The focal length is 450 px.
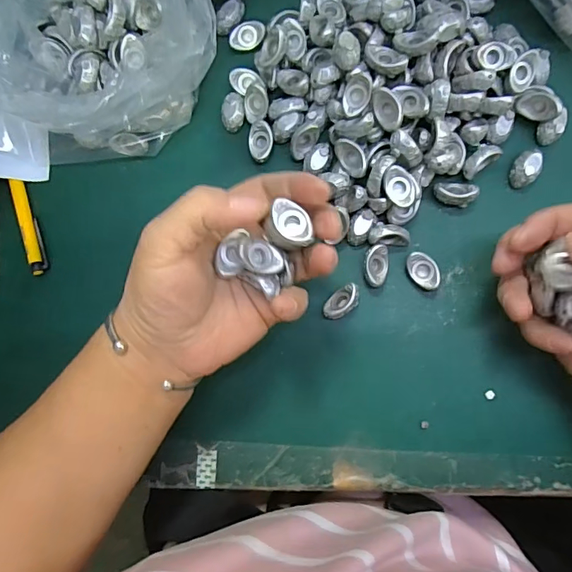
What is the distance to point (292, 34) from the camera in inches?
11.72

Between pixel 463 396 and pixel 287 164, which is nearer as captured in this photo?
pixel 463 396

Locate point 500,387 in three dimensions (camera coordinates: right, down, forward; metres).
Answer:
(0.135, 0.064, 0.283)

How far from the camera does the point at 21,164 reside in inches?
12.60

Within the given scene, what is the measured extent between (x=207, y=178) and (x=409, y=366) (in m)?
0.190

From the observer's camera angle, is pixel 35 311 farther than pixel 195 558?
Yes

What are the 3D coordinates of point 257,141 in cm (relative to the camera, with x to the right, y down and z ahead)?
(-2.0, -9.9, 31.0)

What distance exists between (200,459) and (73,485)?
0.297 feet

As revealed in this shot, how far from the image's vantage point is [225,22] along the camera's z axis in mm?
315

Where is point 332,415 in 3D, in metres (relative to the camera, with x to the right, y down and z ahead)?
(0.030, 0.083, 0.290)

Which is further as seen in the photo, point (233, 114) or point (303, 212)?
point (233, 114)

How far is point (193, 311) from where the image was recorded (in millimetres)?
218

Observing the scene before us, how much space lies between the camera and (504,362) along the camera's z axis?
0.284m

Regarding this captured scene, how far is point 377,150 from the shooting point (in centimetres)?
29.3

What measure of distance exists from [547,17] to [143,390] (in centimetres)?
33.9

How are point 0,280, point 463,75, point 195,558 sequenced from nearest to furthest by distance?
point 195,558, point 463,75, point 0,280

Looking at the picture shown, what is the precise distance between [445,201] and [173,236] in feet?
0.605

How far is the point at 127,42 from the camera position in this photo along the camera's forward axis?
28.6 cm

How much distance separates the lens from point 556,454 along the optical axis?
27.6 cm

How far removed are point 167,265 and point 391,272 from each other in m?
0.158

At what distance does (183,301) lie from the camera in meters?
0.212

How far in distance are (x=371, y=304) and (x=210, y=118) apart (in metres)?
0.171

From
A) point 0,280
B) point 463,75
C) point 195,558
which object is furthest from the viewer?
point 0,280
